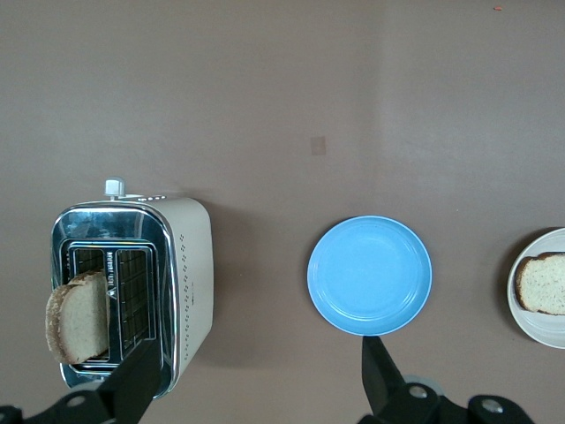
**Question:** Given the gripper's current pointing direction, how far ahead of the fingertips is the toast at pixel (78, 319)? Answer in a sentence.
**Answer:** In the pointing direction, the distance still to close between the jaws and the toast at pixel (78, 319) is 21.7 centimeters.

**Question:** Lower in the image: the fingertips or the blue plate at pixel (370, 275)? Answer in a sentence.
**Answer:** The fingertips are lower in the image.

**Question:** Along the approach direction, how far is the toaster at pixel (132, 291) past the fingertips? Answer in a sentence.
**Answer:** Only counting the approach direction, the toaster at pixel (132, 291) is forward of the fingertip plane by 27.3 centimeters.

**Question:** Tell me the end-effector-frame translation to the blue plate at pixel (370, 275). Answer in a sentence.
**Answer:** The hand-frame displacement from the fingertips to the blue plate at pixel (370, 275) is 15.0 centimeters right, 7.0 centimeters down and 39.5 centimeters forward.

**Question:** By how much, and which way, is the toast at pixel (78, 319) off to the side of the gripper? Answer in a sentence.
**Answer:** Laterally, the toast at pixel (78, 319) lies away from the gripper tips by 22.7 centimeters left.

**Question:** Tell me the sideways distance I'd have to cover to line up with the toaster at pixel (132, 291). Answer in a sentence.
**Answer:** The lateral move that lines the hand up with the toaster at pixel (132, 291) is 18.8 centimeters left.

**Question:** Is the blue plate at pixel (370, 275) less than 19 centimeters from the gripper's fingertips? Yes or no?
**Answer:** No

